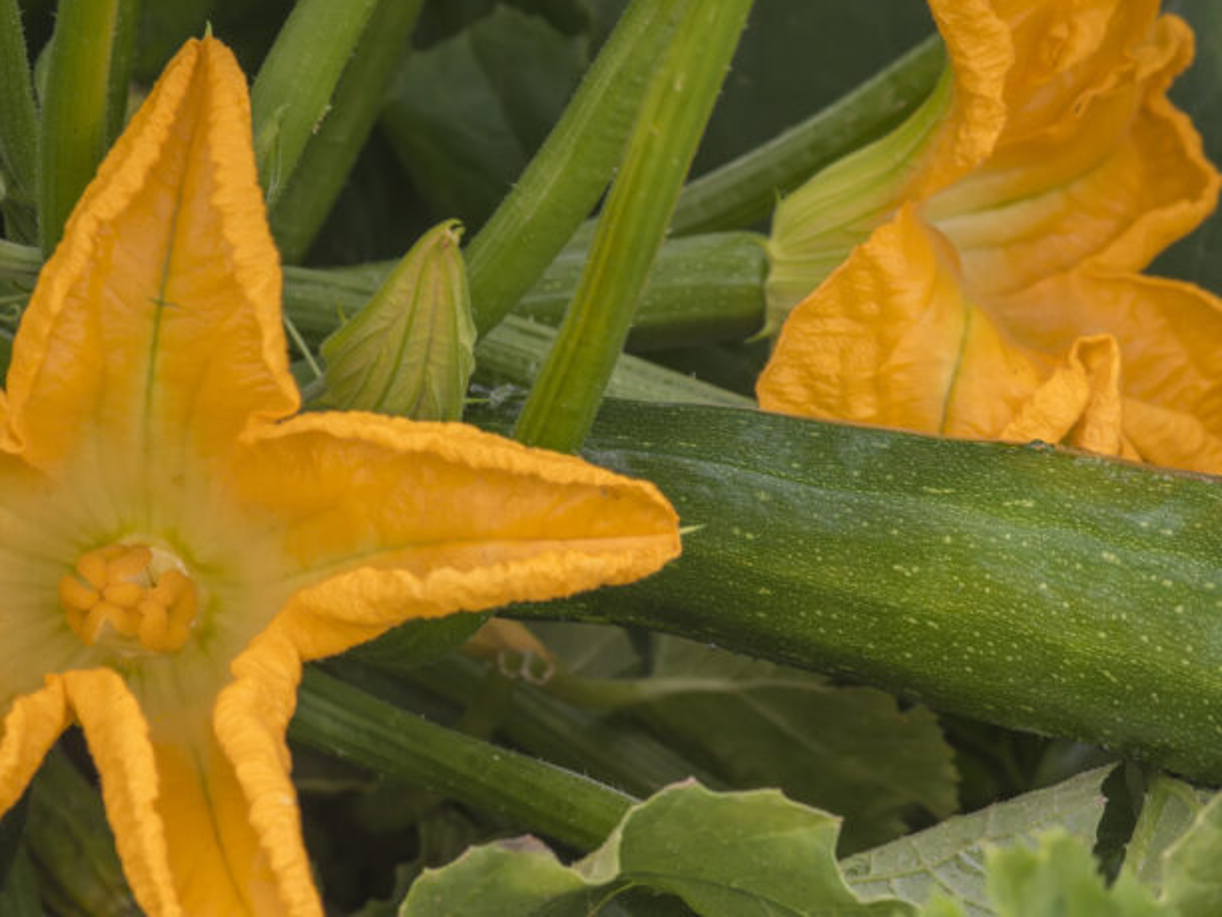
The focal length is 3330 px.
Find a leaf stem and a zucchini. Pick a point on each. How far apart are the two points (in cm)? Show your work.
Leaf stem: at (455, 762), depth ~ 60.0 cm
Zucchini: at (1085, 591), depth ~ 56.9 cm
Difference in the image plane ~ 11.4 cm
Depth difference = 60.0 - 56.9 = 3.1 cm
Straight-line distance = sqrt(difference in the image plane**2 + depth difference**2) = sqrt(11.4**2 + 3.1**2) = 11.8 cm
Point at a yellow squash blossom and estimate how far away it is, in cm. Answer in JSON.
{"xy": [138, 557], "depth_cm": 55.4}
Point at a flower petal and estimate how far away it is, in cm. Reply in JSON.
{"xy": [433, 523], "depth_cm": 52.1}
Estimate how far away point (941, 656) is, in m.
0.577
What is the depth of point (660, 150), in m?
0.518
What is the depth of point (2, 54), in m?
0.566
